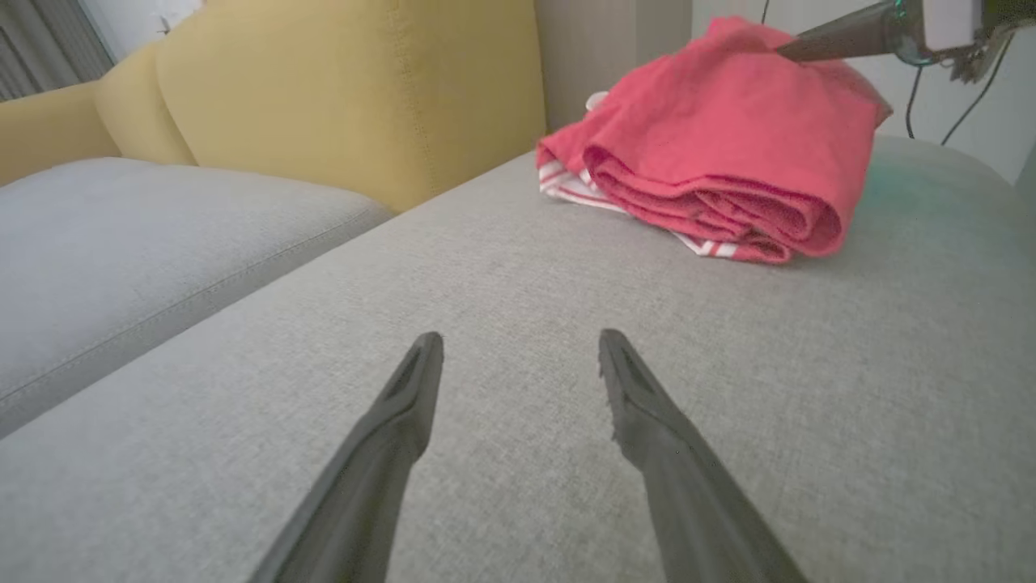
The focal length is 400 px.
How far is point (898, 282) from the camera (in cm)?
19.1
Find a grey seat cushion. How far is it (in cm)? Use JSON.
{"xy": [843, 365], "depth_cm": 15.0}
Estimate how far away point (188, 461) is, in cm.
14.7
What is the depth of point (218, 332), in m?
0.234
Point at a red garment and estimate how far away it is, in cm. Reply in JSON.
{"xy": [721, 144], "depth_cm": 22.2}
